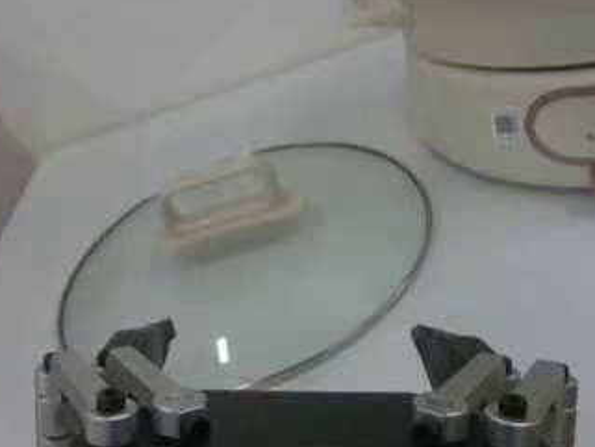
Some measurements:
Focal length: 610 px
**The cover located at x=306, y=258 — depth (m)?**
About 0.425 m.

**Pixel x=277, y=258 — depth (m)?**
About 0.434 m.

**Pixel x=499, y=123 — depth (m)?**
About 0.388 m.

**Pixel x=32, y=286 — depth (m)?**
About 0.504 m.

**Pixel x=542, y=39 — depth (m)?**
About 0.339 m.

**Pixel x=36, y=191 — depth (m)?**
About 0.664 m.

